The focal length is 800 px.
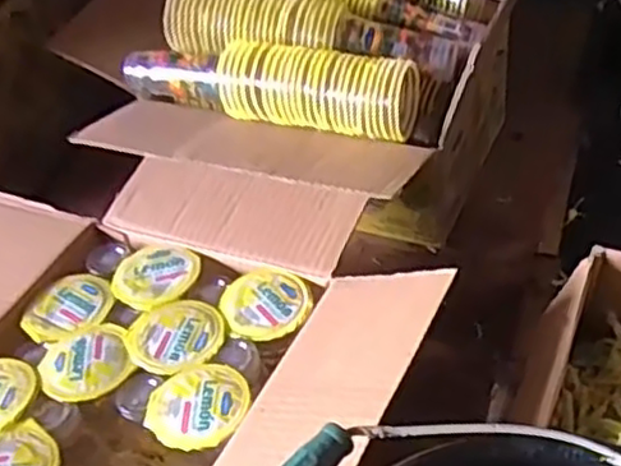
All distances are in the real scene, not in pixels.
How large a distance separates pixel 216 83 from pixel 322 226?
19.7 centimetres

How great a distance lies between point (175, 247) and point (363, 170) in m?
0.179

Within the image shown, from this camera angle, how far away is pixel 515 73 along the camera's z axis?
3.674 ft

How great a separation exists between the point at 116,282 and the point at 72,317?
1.86 inches

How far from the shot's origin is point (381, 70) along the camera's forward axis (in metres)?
0.765

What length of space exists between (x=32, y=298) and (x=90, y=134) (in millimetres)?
204

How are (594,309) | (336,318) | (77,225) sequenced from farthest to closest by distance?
(77,225), (594,309), (336,318)

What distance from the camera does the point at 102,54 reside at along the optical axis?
1.024 metres

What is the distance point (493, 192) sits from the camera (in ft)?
2.983

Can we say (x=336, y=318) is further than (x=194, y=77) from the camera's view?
No

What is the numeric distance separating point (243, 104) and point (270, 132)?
36 mm

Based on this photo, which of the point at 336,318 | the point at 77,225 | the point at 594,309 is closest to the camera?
the point at 336,318

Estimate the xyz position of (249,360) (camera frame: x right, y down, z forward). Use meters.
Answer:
(-0.046, 0.100, 0.624)

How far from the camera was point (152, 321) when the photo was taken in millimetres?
668

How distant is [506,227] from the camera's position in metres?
0.870

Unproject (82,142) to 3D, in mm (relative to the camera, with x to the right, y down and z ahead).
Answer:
(-221, -85, 841)

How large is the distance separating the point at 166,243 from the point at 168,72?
19.9cm

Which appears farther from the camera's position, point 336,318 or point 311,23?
point 311,23

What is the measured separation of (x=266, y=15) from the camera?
2.731 ft

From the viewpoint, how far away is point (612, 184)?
899 mm

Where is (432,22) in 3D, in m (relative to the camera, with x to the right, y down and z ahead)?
(0.128, -0.213, 0.849)

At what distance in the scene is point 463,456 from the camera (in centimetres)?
42.3

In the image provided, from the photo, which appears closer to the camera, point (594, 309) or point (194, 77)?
point (594, 309)
